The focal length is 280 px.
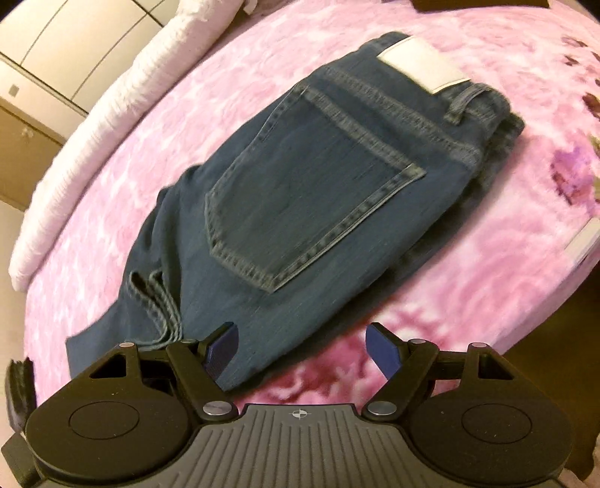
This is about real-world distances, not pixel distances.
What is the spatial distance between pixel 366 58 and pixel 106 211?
2.086ft

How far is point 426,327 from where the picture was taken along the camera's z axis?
177mm

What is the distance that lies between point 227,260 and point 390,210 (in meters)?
0.138

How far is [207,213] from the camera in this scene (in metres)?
0.251

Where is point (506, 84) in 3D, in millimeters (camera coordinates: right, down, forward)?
(216, -185, 190)

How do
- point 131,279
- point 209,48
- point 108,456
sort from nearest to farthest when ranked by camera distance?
point 108,456 → point 131,279 → point 209,48

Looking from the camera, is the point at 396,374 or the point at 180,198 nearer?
the point at 396,374

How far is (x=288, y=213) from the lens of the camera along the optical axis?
0.711 feet

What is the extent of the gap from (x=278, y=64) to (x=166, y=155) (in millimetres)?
271

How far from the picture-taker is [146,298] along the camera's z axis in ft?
0.888

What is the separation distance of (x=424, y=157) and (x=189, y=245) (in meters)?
0.219

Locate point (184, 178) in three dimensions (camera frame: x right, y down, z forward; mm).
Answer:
(-126, -89, 278)

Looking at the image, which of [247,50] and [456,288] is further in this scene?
[247,50]

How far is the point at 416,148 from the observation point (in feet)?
0.581

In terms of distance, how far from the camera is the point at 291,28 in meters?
0.446

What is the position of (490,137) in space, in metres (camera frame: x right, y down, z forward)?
(0.137, -0.089, 0.154)

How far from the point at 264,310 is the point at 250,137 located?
0.167 m

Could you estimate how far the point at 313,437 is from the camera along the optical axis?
49 millimetres

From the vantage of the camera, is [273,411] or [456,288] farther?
[456,288]

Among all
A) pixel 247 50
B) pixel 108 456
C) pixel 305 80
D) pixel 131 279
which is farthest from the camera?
pixel 247 50

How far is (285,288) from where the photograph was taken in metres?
0.202

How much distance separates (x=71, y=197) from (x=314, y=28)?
0.874 meters

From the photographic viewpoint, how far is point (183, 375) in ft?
0.232
